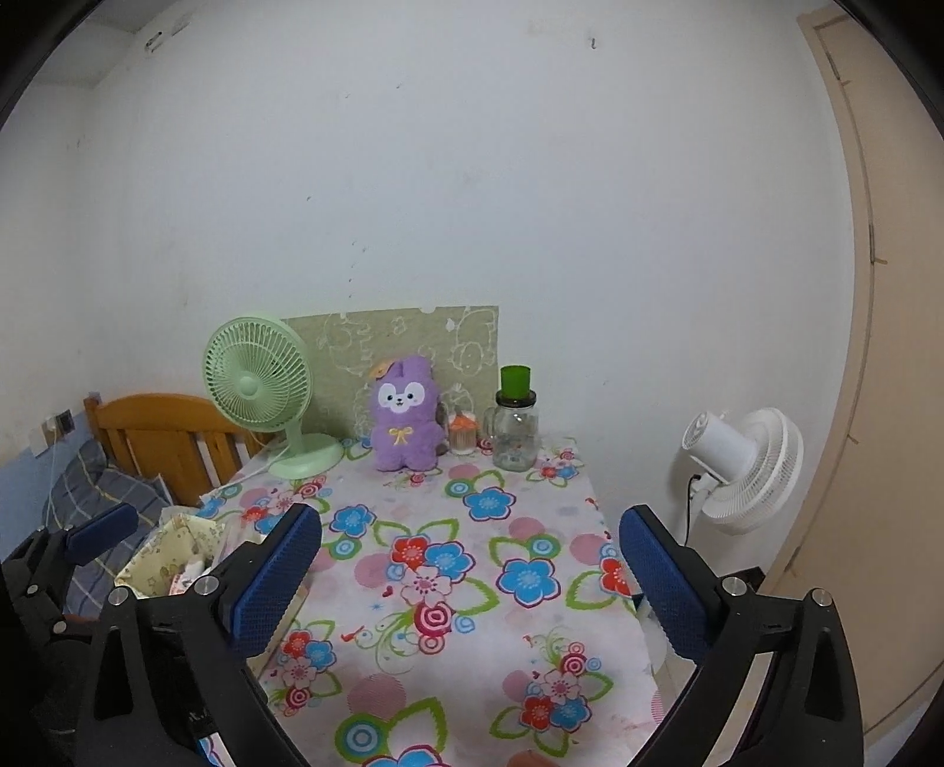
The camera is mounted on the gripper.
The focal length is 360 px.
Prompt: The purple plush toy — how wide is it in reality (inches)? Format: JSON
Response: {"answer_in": 5}

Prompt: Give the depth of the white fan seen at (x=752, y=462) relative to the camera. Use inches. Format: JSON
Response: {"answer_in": 22}

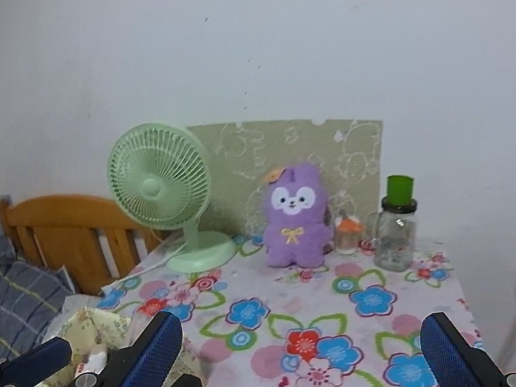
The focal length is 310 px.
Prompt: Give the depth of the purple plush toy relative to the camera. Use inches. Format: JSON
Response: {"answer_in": 25}

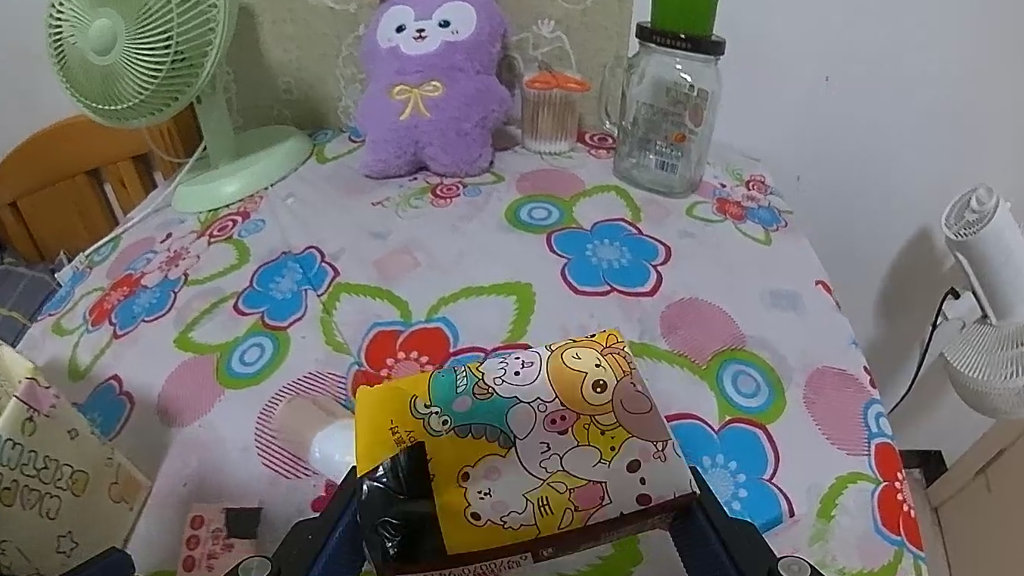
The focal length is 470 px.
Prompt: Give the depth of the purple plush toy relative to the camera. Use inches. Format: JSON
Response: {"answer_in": 13}

